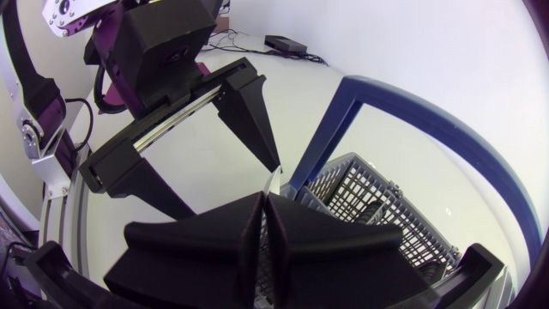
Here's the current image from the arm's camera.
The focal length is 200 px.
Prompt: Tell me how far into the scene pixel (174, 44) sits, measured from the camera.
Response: 2.9 inches

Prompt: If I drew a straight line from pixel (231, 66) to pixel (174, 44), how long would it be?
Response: 3.4 inches

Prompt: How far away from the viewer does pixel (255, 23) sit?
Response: 52.3 inches

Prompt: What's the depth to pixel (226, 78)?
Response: 5.6 inches

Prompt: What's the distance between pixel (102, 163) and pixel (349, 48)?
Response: 35.0 inches

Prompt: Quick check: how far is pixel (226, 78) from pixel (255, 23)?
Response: 58.8 inches

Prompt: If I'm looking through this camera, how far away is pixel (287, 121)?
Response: 16.8 inches

